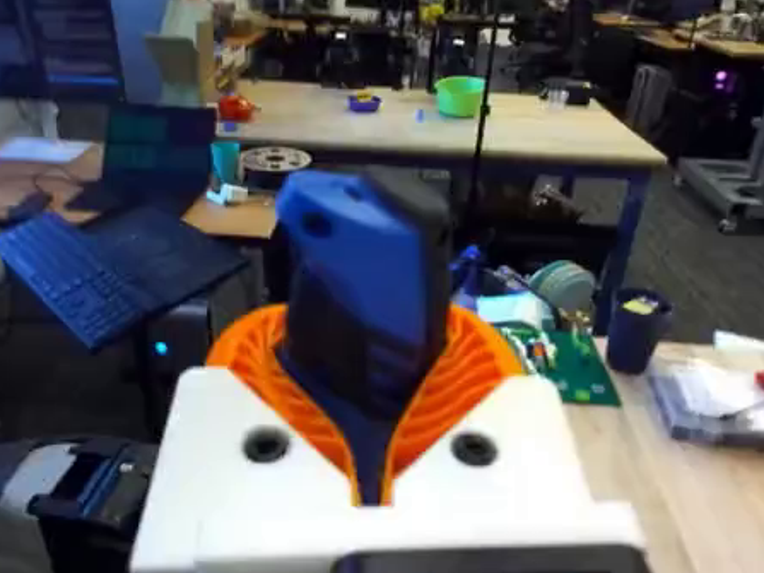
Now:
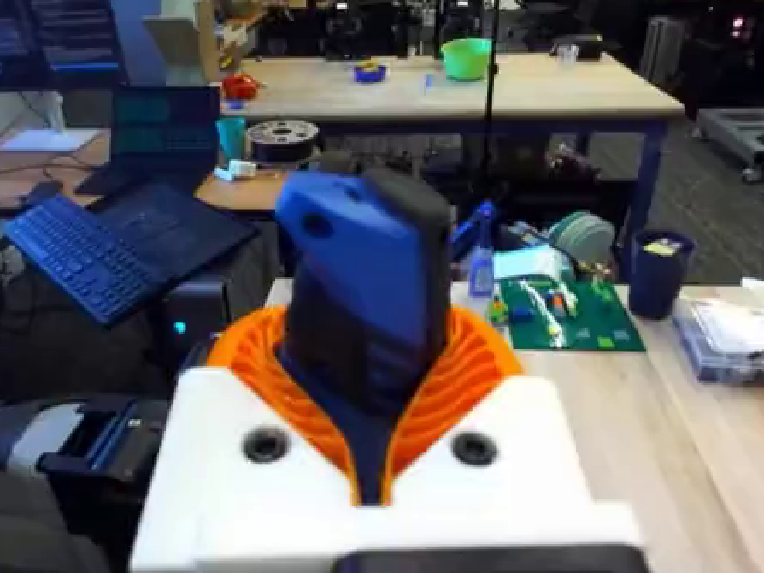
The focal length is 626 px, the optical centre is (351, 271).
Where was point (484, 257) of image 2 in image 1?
[468, 301]
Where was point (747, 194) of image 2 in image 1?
[723, 244]
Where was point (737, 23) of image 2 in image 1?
[720, 76]
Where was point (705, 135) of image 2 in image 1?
[685, 184]
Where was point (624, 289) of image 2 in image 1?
[603, 343]
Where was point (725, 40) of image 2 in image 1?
[709, 92]
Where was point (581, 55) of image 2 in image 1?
[570, 101]
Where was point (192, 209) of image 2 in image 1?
[182, 234]
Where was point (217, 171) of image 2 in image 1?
[209, 194]
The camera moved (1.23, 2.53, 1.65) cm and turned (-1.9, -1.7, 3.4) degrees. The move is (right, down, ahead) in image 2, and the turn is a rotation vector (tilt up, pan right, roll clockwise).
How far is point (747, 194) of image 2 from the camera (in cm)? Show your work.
Same point in image 1: (723, 244)
Lens distortion: small
Corrected for the turn = (723, 244) rotated by (1.9, 1.7, -3.4) degrees = (747, 199)
Parallax in y = 199 - 194 = 5 px, too small to triangulate
Depth ≈ 318.3 cm
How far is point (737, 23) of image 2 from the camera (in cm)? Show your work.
Same point in image 1: (720, 76)
Lens distortion: small
Corrected for the turn = (720, 76) rotated by (1.9, 1.7, -3.4) degrees = (737, 26)
Parallax in y = 26 - 23 = 3 px, too small to triangulate
Depth ≈ 413.4 cm
